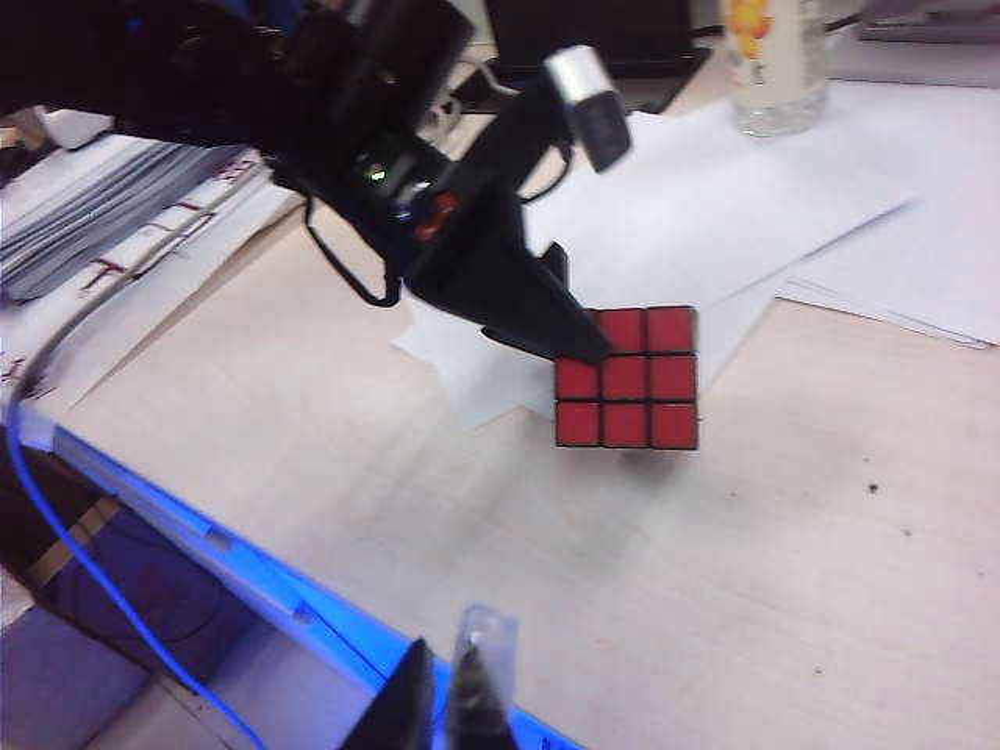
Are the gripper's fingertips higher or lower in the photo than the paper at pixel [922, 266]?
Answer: lower
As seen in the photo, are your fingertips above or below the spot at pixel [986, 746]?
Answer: above
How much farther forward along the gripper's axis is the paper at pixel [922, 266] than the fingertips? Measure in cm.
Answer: 30 cm
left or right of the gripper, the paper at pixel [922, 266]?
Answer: right
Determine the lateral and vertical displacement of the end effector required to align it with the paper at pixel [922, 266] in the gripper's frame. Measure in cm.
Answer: 22 cm right and 7 cm down
